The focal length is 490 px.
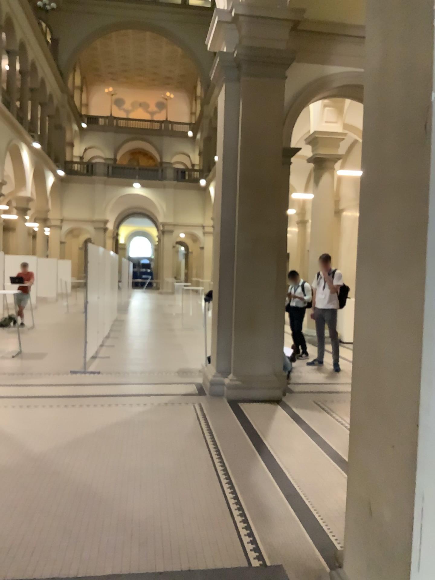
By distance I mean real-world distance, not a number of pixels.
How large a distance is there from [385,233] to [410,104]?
452mm

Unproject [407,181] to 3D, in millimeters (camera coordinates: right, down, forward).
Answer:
(655, -351, 1671)

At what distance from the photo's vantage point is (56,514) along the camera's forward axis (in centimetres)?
303

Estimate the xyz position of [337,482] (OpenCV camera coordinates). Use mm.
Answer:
(898, 1476, 3621)

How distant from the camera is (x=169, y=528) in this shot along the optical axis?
9.52ft

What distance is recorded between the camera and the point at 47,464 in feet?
12.4

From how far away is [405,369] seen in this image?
165 centimetres

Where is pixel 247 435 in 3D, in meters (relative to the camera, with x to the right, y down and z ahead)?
(0.29, 1.44, 4.63)

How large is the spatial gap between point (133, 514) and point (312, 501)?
3.93ft

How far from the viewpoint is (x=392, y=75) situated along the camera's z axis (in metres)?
1.79

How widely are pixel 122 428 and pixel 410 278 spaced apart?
3.69 m

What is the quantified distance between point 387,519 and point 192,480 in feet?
6.87

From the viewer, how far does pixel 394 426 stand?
1.70 metres

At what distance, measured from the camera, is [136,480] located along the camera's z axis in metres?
3.55

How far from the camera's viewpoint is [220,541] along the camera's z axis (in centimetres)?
277

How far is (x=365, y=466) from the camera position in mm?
1932
